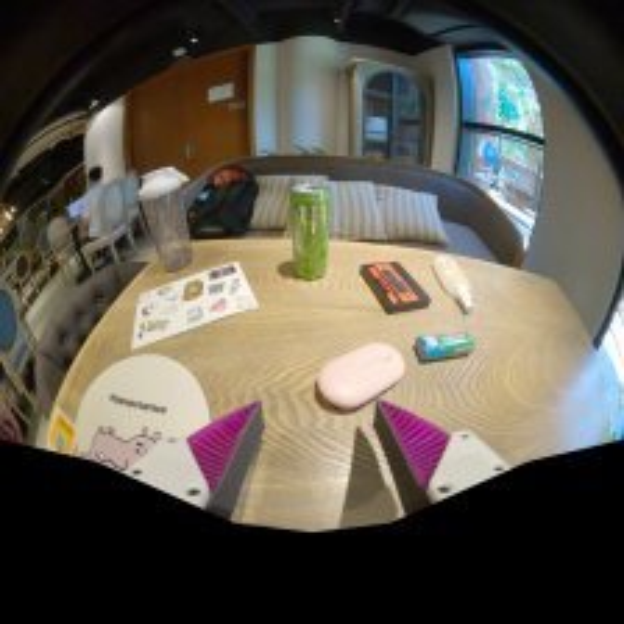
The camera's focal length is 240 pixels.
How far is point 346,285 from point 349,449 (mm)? approx. 263mm
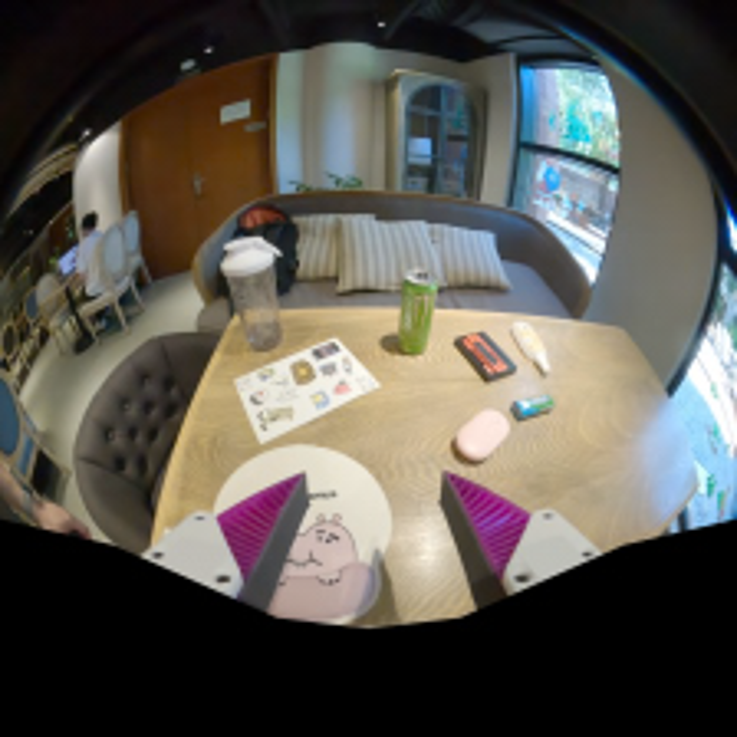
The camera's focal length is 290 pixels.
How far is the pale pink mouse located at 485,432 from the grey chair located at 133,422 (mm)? approx. 801mm
